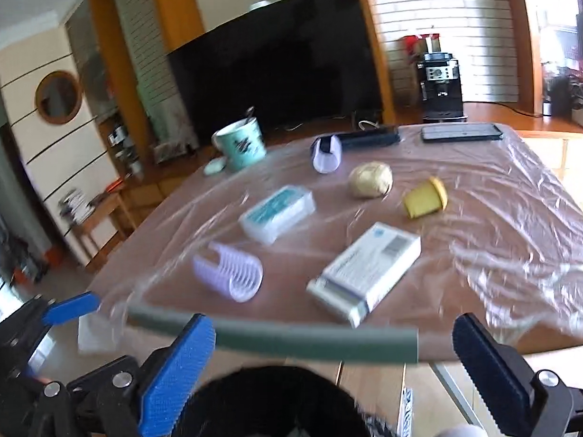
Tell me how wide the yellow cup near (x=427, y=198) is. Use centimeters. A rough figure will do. Maybe 3 cm.
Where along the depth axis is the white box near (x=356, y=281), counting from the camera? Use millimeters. The camera is 227 mm from the white box near (x=356, y=281).
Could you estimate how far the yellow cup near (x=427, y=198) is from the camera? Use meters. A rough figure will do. That's 0.29 m.
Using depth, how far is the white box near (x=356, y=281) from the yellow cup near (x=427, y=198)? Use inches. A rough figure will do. Roughly 5 in in a straight line.
